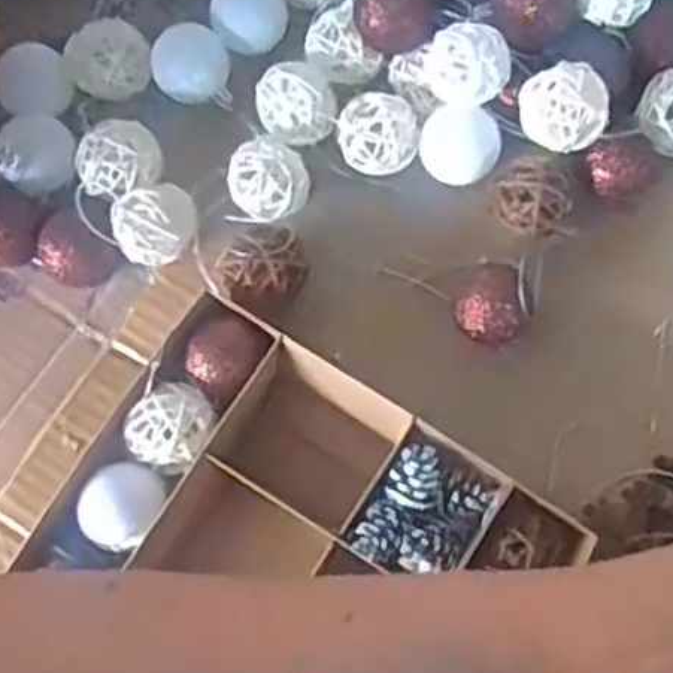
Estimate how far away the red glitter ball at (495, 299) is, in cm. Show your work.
Endpoints: (490, 262), (490, 345)
Actual size ≈ 3.9 cm
Size in the image = 345 − 262 = 83 px
Focal length ≈ 970 px
Distance from the camera = focal length × actual size / size in the image = 970 × 3.9 / 83 = 45.6 cm
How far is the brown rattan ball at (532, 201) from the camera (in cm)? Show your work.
Endpoints: (491, 197), (572, 197)
Actual size ≈ 3.8 cm
Size in the image = 572 − 491 = 81 px
Distance from the camera = focal length × actual size / size in the image = 970 × 3.8 / 81 = 45.5 cm
